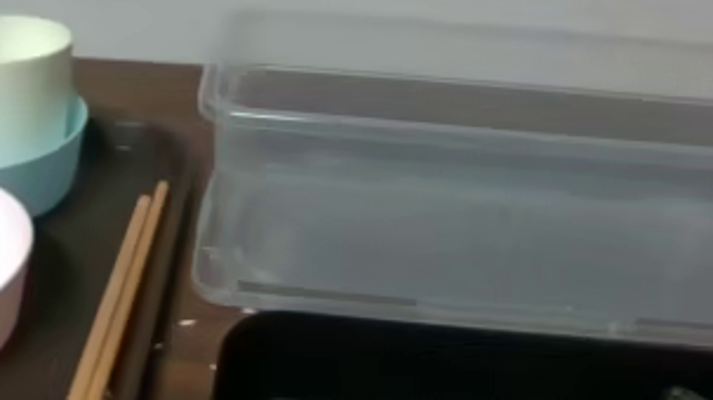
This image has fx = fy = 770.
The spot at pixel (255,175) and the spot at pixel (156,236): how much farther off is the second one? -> The depth of the spot at pixel (156,236) minus the depth of the spot at pixel (255,175) comes out to 7 centimeters.
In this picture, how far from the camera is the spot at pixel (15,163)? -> The spot at pixel (15,163) has a depth from the camera of 36 centimeters.
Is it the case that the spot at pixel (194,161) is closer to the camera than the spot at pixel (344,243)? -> No.
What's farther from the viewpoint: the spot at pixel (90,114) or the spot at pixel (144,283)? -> Measured from the camera, the farther of the spot at pixel (90,114) and the spot at pixel (144,283) is the spot at pixel (90,114).
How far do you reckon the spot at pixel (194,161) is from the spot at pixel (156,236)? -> The direct distance between the spot at pixel (194,161) and the spot at pixel (156,236) works out to 9 centimeters.
